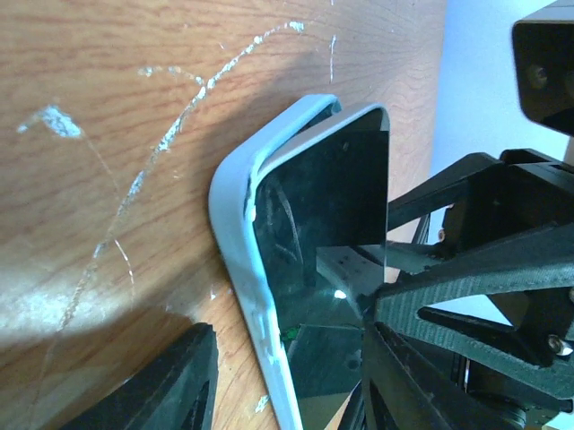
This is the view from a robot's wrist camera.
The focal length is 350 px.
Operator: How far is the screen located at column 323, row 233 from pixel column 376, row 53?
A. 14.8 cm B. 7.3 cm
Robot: A
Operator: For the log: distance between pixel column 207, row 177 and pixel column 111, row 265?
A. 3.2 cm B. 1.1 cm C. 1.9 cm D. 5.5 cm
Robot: A
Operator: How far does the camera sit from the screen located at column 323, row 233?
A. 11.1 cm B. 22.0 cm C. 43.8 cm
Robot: A
